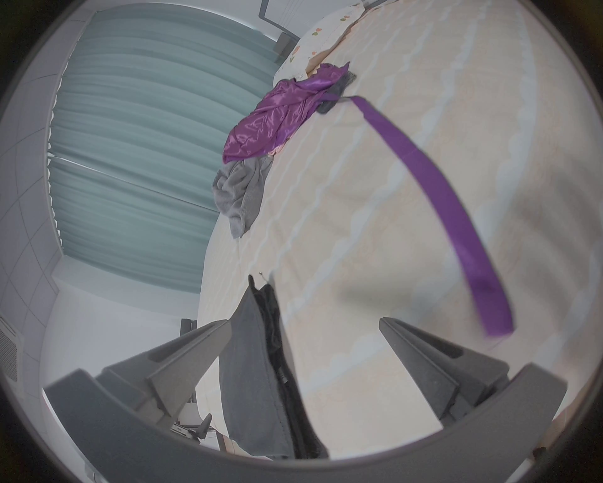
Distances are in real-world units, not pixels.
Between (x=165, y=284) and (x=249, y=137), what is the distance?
9.018 ft

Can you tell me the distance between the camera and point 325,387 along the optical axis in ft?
0.36

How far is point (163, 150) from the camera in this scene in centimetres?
106.9

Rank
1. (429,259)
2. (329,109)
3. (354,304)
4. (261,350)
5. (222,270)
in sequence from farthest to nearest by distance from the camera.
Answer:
(222,270)
(329,109)
(261,350)
(354,304)
(429,259)

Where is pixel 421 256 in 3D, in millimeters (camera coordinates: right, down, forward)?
(74, 9, 86)

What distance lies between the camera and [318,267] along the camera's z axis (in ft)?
0.52

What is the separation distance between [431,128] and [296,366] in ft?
0.82

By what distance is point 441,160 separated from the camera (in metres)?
0.08

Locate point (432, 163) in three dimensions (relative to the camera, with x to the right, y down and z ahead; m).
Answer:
(0.093, -0.055, 0.089)

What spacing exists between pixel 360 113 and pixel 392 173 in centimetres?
11.5

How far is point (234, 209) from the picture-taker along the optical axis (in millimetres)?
354

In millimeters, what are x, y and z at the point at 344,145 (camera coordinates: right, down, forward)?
(52, -116, 176)

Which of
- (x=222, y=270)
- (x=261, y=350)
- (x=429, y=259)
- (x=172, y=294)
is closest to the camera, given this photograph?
(x=429, y=259)

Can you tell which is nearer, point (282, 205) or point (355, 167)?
point (355, 167)

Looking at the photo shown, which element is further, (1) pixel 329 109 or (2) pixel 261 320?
(1) pixel 329 109

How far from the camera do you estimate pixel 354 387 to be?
0.09 metres

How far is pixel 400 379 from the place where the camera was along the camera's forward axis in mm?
70

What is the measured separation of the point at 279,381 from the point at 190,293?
2.89m

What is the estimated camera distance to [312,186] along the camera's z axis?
20.7 centimetres

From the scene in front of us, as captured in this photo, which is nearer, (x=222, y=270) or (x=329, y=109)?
(x=329, y=109)

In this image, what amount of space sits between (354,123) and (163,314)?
2899mm

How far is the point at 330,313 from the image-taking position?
13.2 cm

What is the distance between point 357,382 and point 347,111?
0.30m
